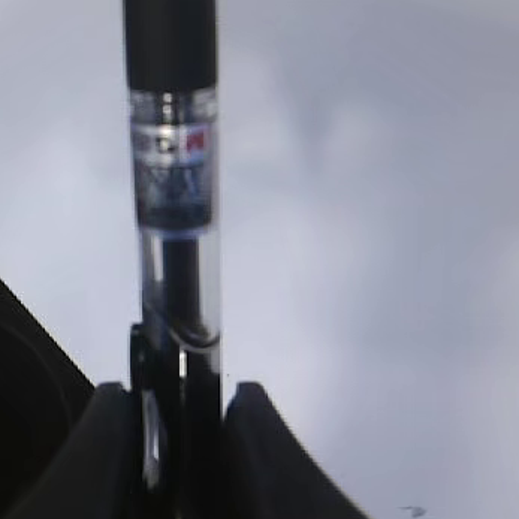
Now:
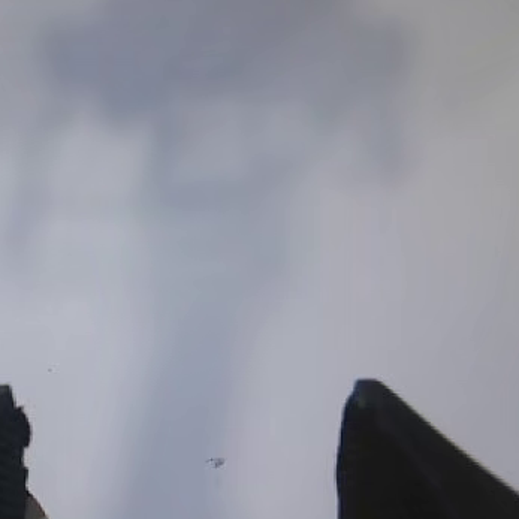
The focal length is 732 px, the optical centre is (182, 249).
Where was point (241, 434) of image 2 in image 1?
[443, 483]
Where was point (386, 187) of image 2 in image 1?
out of view
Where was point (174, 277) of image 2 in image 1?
[379, 286]
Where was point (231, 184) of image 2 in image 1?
[468, 179]
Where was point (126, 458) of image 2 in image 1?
hidden
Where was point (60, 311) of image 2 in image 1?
[239, 310]
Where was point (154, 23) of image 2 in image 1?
out of view
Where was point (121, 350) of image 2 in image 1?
[306, 364]
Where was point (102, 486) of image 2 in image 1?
hidden
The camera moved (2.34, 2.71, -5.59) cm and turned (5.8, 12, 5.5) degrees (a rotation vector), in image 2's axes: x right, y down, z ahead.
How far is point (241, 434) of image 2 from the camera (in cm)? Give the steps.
Same point in image 1: (443, 483)
Lens distortion: small
Corrected for the turn = (443, 483) rotated by (-5.8, -12, -5.5) degrees = (310, 534)
Parallax in y = 534 - 434 = 100 px
Pixels from centre = 534 - 249 = 285 px
Depth = (focal length * move down - pixels from centre * move ahead) / parallax = (732 * 2.71 - 285 * (-5.59)) / 100 = (1983.72 - (-1593.15)) / 100 = 3576.87 / 100 = 35.8 cm
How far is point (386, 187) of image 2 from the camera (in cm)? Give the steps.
Same point in image 1: out of view, so can't triangulate
Depth by eye ≈ 36.1 cm
